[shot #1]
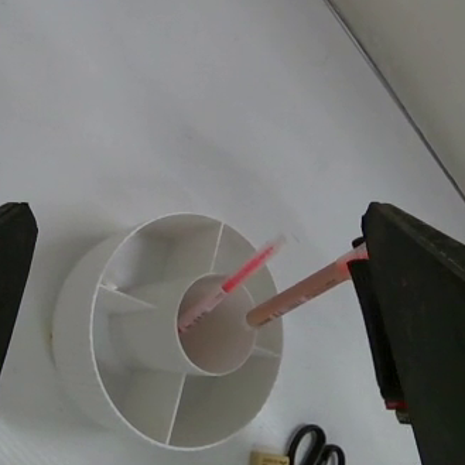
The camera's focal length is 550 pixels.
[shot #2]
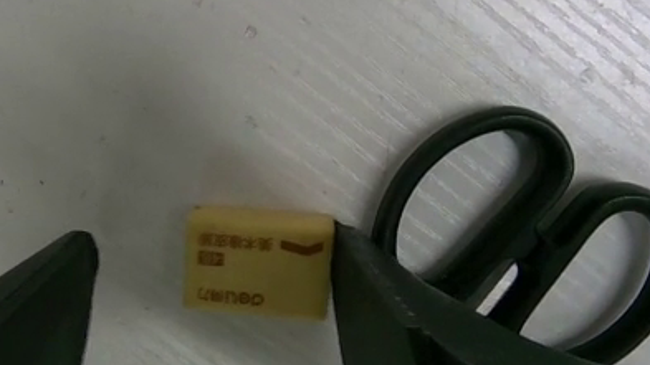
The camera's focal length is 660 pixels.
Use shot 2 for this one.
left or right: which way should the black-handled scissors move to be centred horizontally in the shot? Left
